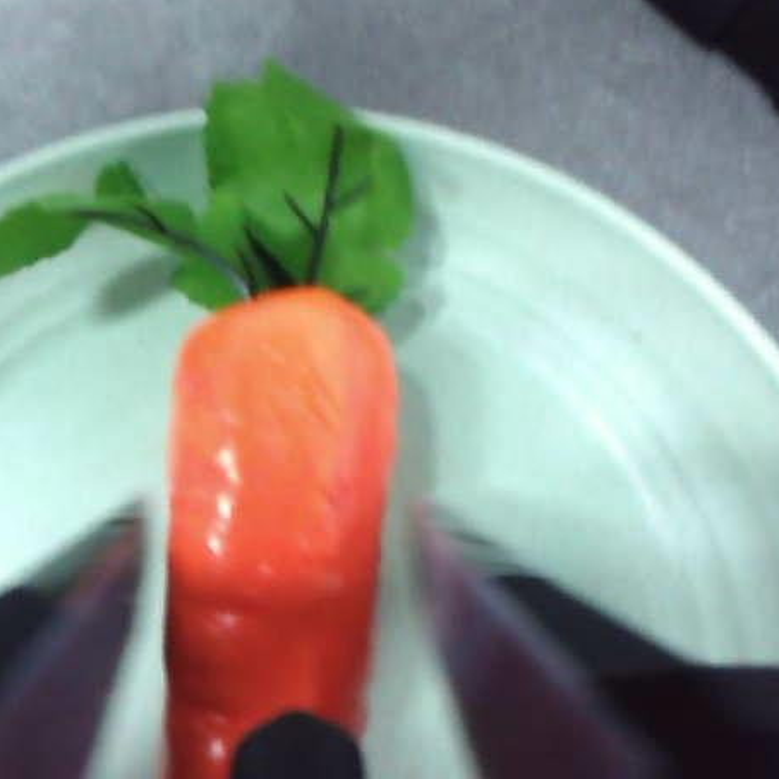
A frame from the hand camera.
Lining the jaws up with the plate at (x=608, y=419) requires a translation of 6.5 centimetres right and 0.6 centimetres up.
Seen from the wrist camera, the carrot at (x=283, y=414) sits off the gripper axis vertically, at 2.3 centimetres up.
